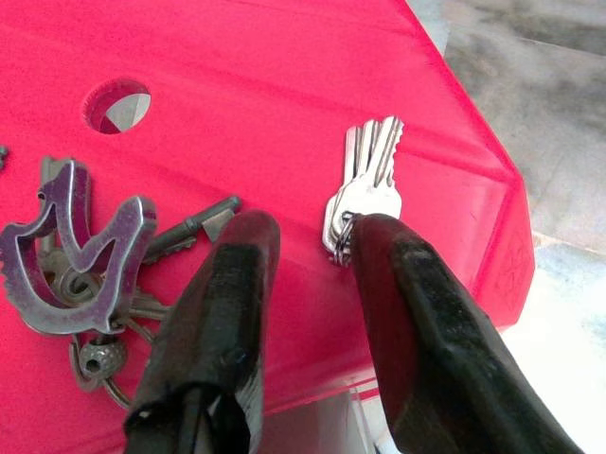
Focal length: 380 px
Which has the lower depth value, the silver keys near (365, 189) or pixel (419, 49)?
The silver keys near (365, 189) sits closer.
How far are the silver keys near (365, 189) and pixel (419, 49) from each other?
About 0.067 m, straight-line.
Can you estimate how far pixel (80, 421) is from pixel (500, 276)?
My estimate is 0.134 m.
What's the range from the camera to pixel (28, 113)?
I'd say 0.169 m.
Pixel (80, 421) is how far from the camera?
Maybe 0.113 m.
